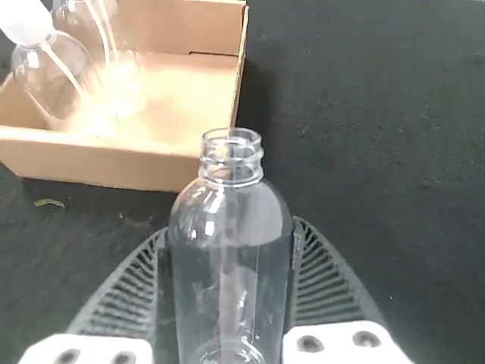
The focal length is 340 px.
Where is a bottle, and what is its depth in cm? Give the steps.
Location: (229, 233)
Endpoints: (170, 246), (291, 246)
Apparent size = 291 − 170 = 121 px
Physical size ≈ 3.8 cm
Depth = focal length × physical size / apparent size = 340 × 3.8 / 121 = 10.7 cm
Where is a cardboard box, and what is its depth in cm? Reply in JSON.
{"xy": [189, 45], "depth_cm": 29.9}
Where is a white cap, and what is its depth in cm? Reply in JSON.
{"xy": [26, 20], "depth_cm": 16.3}
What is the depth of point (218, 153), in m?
0.10
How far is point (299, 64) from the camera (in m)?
0.30
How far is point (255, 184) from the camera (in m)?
0.11
